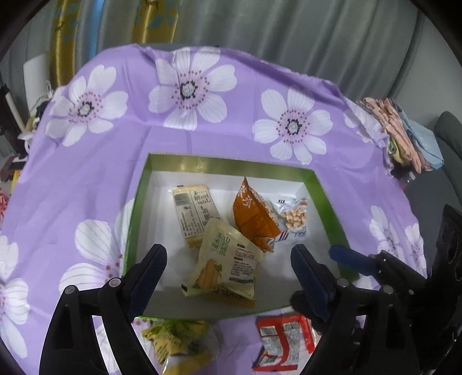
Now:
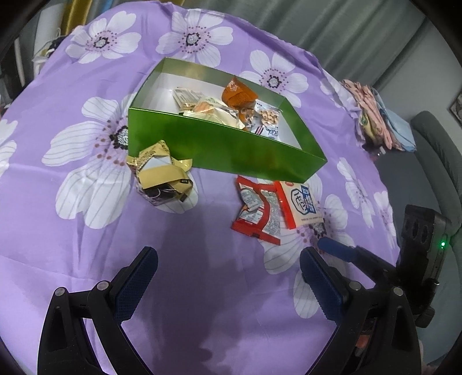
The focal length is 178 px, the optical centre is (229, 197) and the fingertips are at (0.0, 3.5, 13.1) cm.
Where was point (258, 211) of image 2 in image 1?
[277, 359]
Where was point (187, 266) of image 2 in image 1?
out of view
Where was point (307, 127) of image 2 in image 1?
[336, 219]
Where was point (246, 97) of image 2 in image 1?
[264, 225]
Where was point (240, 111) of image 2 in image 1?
[259, 237]
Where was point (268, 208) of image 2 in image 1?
[287, 351]
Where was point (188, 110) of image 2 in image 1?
[195, 247]
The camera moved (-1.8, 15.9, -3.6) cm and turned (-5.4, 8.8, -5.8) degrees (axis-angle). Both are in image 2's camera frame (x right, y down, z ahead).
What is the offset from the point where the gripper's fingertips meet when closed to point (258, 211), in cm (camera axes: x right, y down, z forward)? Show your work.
Same point in image 1: (277, 359)
Lens distortion: too large to triangulate
Estimated depth ≈ 19.2 cm
Right of the camera = (x - centre x) * depth / focal length = (258 - 229) * 19.2 / 178 = 3.1 cm
Down from the camera = (y - centre y) * depth / focal length = (211 - 197) * 19.2 / 178 = 1.5 cm
Offset = (right, down, depth) - fingertips = (3.1, 1.5, 19.2) - (0.0, 3.5, 13.1) = (3.1, -2.0, 6.1) cm
Between the fingers? no
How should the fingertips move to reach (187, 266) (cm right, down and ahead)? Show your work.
Same point in image 1: out of view, so can't triangulate
Estimated depth ≈ 14.9 cm
Right of the camera ≈ -3.8 cm
Down from the camera ≈ 6.3 cm
Offset = (right, down, depth) - fingertips = (-3.8, 6.3, 14.9) - (0.0, 3.5, 13.1) = (-3.8, 2.8, 1.8) cm
Between the fingers? no
